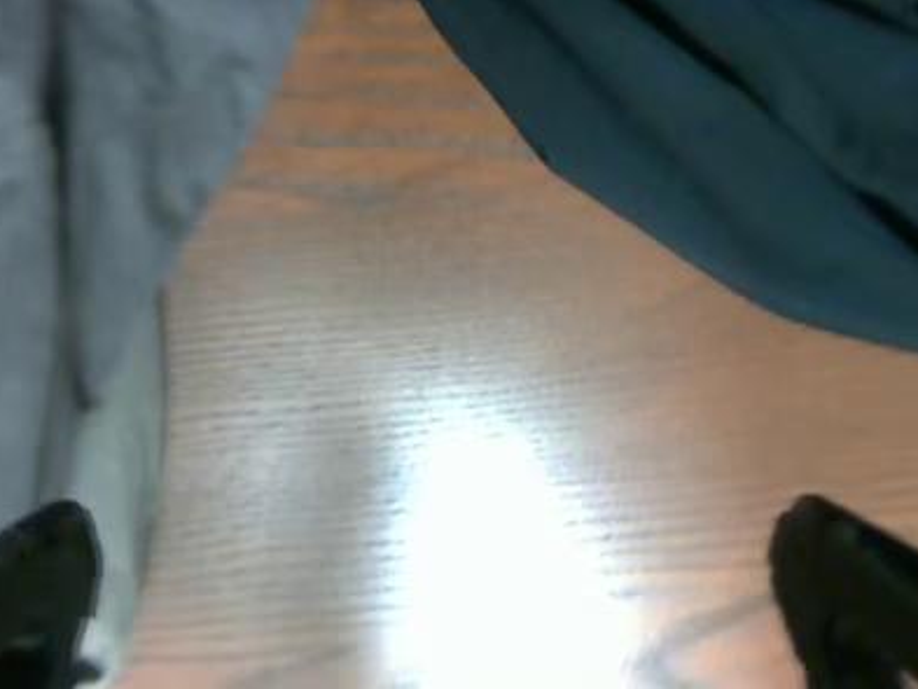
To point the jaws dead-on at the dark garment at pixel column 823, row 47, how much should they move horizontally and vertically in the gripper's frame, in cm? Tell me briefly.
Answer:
Move 13.7 cm right and 2.5 cm up.
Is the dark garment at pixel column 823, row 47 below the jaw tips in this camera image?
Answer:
No.
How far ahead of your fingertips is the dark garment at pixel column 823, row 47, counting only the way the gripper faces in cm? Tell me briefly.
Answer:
20.4 cm from the fingertips.
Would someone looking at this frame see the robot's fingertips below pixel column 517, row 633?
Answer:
No.
